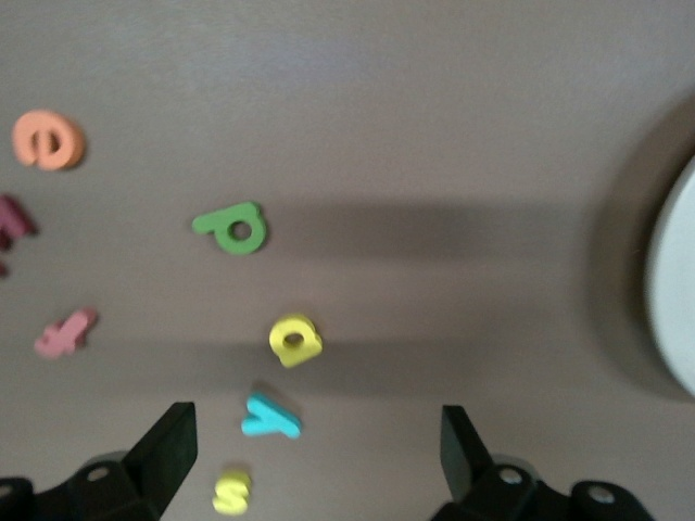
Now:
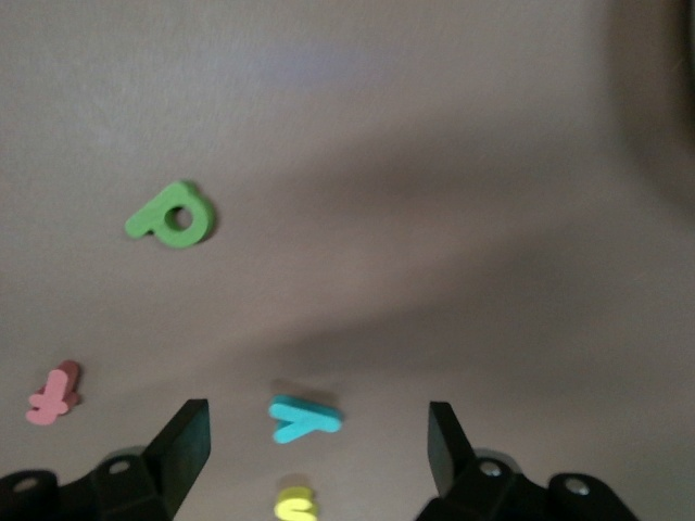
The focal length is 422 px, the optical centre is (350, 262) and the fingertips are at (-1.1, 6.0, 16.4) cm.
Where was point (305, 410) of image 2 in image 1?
[275, 411]
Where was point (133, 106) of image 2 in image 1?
[225, 118]
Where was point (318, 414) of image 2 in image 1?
[284, 418]
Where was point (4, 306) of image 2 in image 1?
[58, 244]
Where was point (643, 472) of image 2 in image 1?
out of view
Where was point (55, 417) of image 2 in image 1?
[60, 353]
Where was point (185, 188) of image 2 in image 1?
[253, 210]
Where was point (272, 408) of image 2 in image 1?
[248, 401]
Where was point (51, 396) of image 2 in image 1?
[66, 333]
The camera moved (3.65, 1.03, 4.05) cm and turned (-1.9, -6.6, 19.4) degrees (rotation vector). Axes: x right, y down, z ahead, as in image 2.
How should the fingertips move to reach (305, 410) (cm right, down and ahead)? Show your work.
In image 1: (275, 411)
Lens distortion: small
Without the rotation = (275, 411) rotated by (1.9, 6.6, -19.4) degrees = (374, 403)
Parallax in x = 374 − 305 = 69 px
Pixels from centre = 374 − 350 = 24 px
Depth = (focal length × move right − pixels from centre × move ahead) ÷ parallax = (422 × 3.65 − 24 × 4.05) ÷ 69 = (1540.3 − 97.2) ÷ 69 = 1443.1 ÷ 69 = 20.9 cm
Right of the camera = (x − centre x) × depth ÷ focal length = (305 − 350) × 20.9 ÷ 422 = -2.2 cm
Down from the camera = (y − centre y) × depth ÷ focal length = (410 − 262) × 20.9 ÷ 422 = 7.3 cm
From the fingertips = (right, down, depth) − fingertips = (-2.2, 7.3, 20.9) − (-1.1, 6.0, 16.4) = (-1.1, 1.3, 4.5) cm
Between the fingers? no
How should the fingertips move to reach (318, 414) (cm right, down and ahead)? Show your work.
In image 1: (284, 418)
Lens distortion: small
Without the rotation = (284, 418) rotated by (1.9, 6.6, -19.4) degrees = (385, 407)
Parallax in x = 385 − 318 = 67 px
Pixels from centre = 385 − 350 = 35 px
Depth = (focal length × move right − pixels from centre × move ahead) ÷ parallax = (422 × 3.65 − 35 × 4.05) ÷ 67 = (1540.3 − 141.75) ÷ 67 = 1398.55 ÷ 67 = 20.9 cm
Right of the camera = (x − centre x) × depth ÷ focal length = (318 − 350) × 20.9 ÷ 422 = -1.6 cm
Down from the camera = (y − centre y) × depth ÷ focal length = (414 − 262) × 20.9 ÷ 422 = 7.5 cm
From the fingertips = (right, down, depth) − fingertips = (-1.6, 7.5, 20.9) − (-1.1, 6.0, 16.4) = (-0.5, 1.5, 4.5) cm
Between the fingers? no
